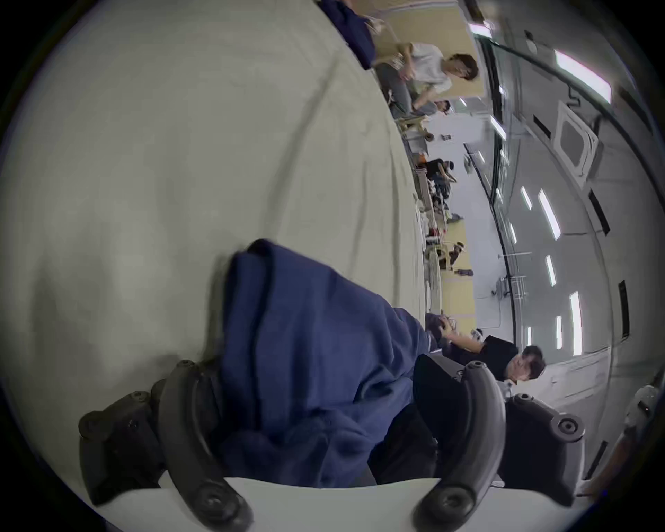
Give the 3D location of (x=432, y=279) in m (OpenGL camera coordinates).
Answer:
(1.625, -0.210, -2.941)

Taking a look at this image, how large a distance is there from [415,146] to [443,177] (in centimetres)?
329.5

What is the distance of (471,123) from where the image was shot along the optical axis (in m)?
4.780

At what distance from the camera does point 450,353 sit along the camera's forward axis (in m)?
1.069

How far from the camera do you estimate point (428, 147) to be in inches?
251.04

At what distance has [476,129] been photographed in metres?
4.924

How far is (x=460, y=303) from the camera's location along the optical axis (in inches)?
168.29

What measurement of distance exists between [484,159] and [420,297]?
9.453 metres

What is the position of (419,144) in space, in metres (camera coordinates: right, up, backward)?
(3.354, 4.728, -6.161)

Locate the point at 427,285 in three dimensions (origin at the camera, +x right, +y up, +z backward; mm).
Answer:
(1378, -277, -2637)

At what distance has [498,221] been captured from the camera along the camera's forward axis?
20.830 feet

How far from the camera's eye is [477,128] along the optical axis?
192.11 inches

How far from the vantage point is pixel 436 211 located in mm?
3490

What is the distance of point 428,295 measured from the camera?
2.620m
